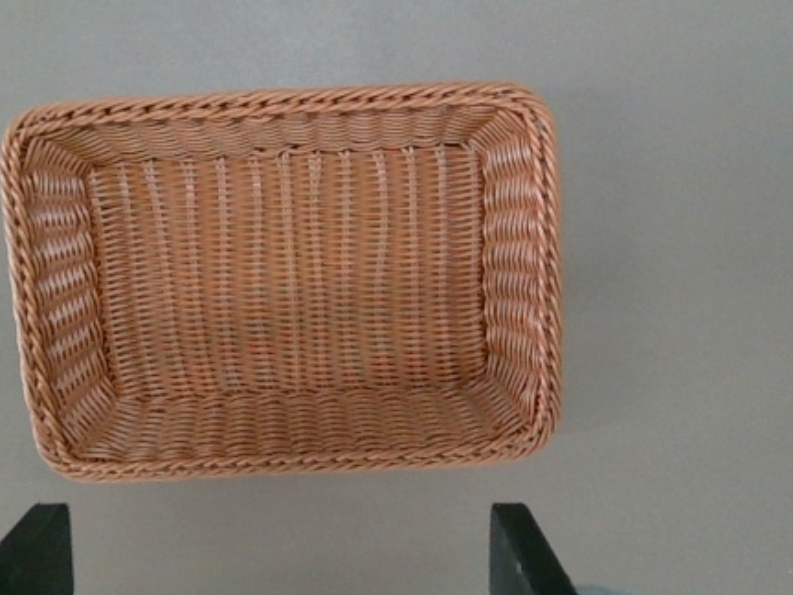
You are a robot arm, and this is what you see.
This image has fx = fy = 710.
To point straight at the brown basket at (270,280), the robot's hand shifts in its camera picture up.
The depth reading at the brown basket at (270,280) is 50cm.
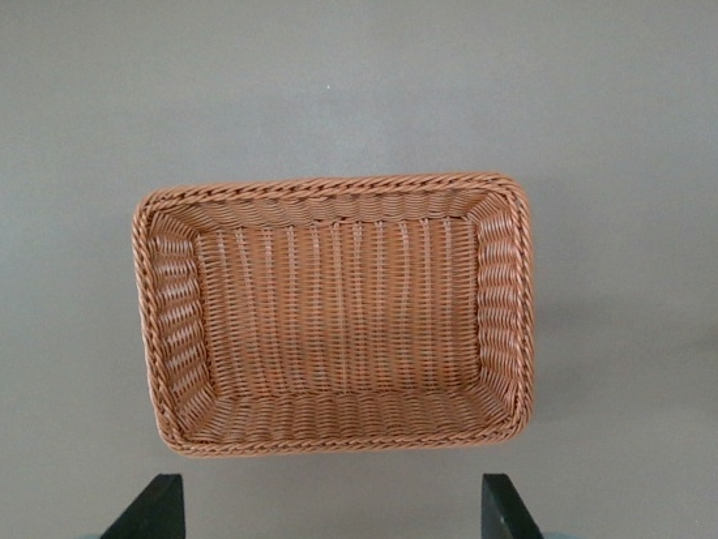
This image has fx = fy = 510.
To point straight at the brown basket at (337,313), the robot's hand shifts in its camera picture up.
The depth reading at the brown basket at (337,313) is 50cm.
